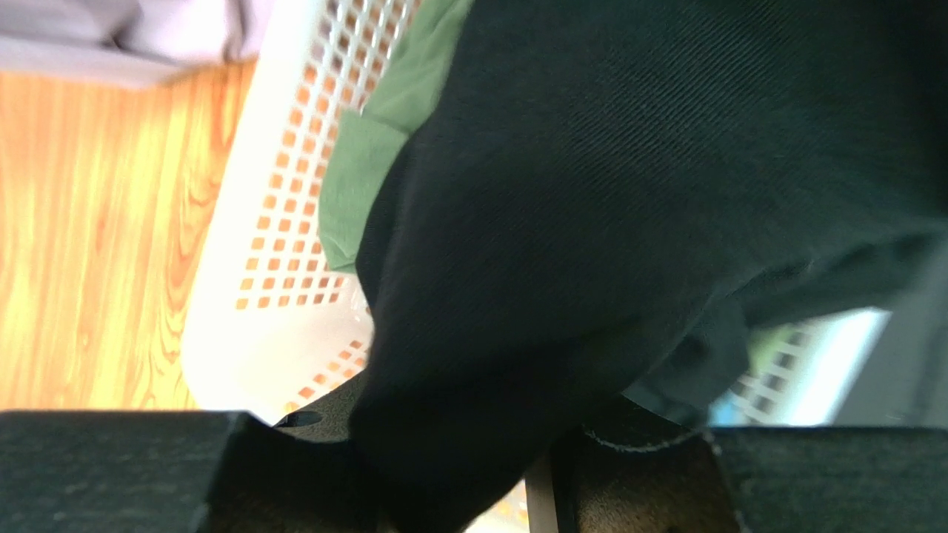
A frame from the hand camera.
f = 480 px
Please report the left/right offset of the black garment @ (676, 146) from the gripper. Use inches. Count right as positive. 1.3
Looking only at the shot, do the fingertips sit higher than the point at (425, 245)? no
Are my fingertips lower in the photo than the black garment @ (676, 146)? yes
